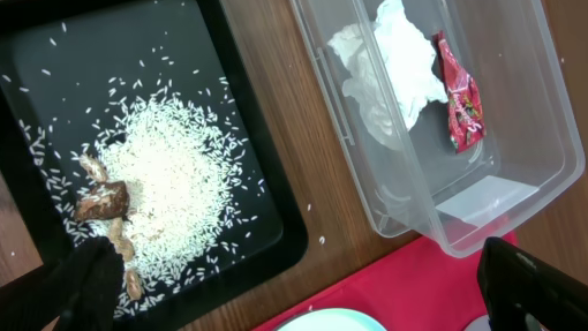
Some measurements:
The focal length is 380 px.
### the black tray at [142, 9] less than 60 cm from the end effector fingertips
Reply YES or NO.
YES.

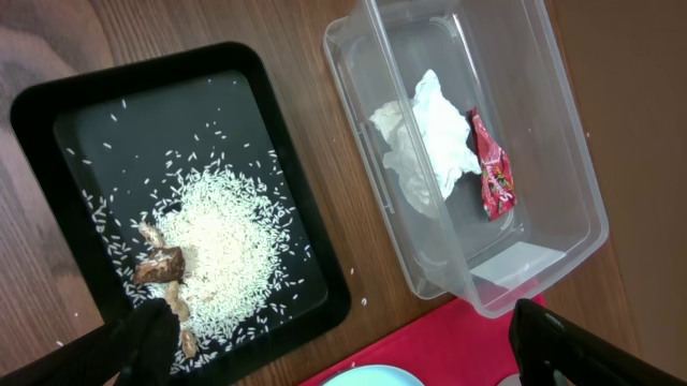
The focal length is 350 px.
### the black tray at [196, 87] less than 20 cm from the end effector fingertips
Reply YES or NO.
NO.

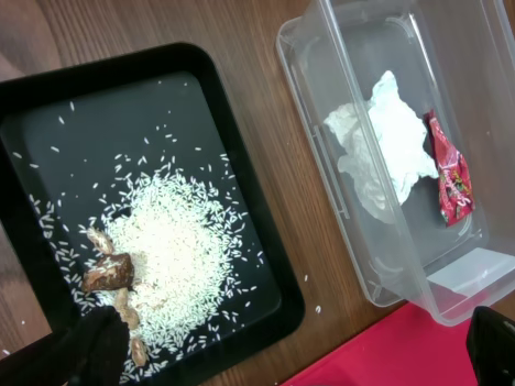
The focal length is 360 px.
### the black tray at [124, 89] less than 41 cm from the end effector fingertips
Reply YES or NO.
YES.

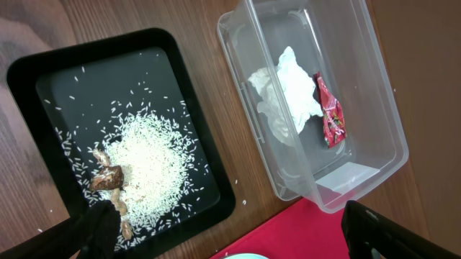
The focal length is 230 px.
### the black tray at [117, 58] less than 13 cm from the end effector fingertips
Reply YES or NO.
NO.

